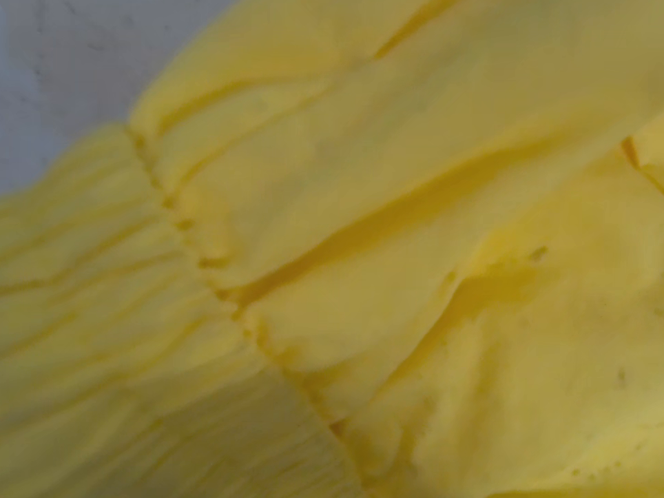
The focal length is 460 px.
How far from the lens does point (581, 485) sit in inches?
3.94

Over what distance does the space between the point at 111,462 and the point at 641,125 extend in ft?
0.402

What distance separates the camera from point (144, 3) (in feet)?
0.347

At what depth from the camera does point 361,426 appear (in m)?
0.097

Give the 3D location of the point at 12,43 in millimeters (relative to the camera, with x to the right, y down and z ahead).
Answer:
(-62, -37, 101)

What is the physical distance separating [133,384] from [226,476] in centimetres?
2.5

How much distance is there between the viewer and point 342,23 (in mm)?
100

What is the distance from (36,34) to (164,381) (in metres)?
0.070

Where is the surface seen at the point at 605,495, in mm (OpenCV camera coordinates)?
(65, 55, 100)

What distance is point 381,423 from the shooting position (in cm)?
9.7

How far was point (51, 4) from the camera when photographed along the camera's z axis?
0.336 ft

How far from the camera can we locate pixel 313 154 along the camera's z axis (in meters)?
0.096

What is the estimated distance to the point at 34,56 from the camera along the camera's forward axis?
0.101 meters

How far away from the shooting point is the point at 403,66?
3.82 inches

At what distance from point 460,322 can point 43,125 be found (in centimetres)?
9.5

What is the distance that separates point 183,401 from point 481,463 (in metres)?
0.063

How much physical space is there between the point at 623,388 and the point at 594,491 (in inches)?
0.98

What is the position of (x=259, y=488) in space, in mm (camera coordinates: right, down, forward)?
(-14, 45, 90)
